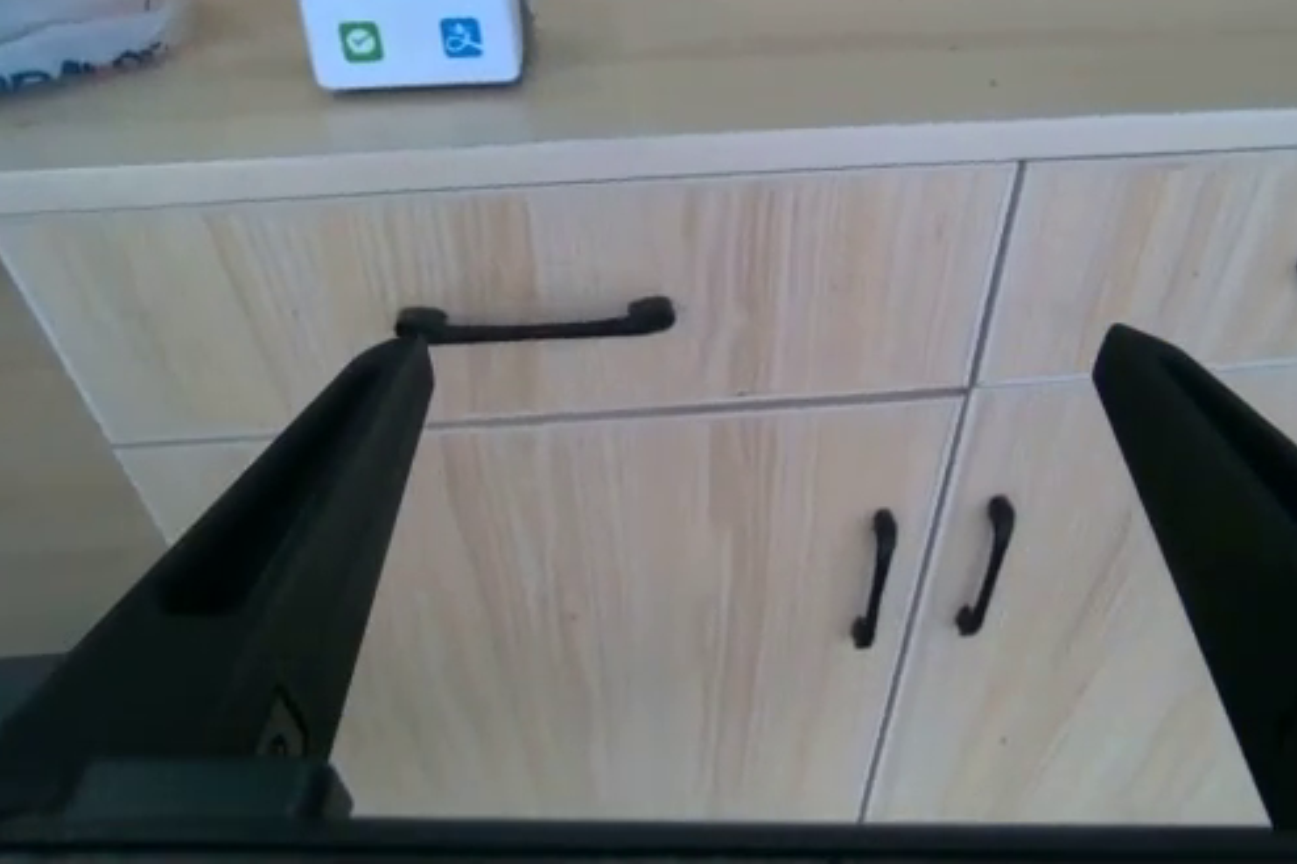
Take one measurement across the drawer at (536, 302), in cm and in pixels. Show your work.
True span: about 45.5 cm
Edge pixels: (51, 331), (987, 277)
Apparent span = sqrt((987 - 51)^2 + (331 - 277)^2) = 938 px
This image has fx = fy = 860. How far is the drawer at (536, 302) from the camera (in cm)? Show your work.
Depth = focal length * true span / apparent span = 860 * 45.5 / 938 = 41.7 cm
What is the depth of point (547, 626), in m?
0.59
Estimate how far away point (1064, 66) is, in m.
0.45
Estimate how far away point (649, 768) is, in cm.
73.1
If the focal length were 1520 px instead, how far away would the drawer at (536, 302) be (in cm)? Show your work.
Depth = focal length * true span / apparent span = 1520 * 45.5 / 938 = 73.7 cm
